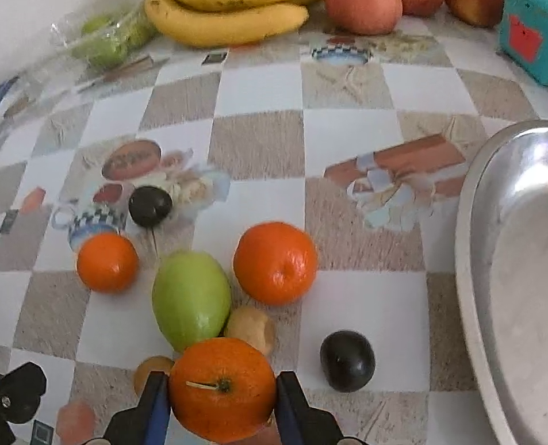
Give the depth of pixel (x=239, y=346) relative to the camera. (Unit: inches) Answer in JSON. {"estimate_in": 4.3}
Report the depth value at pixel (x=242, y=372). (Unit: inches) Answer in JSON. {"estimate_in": 4.0}
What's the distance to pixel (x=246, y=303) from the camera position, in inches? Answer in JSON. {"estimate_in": 6.9}
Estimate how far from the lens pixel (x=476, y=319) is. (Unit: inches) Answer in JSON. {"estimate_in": 5.0}
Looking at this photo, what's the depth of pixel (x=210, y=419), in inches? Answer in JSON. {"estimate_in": 3.7}
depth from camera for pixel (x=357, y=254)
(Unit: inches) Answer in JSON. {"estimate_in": 7.3}
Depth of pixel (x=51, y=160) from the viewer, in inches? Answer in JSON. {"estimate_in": 11.0}
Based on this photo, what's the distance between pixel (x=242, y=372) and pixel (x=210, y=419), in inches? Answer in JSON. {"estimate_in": 0.7}
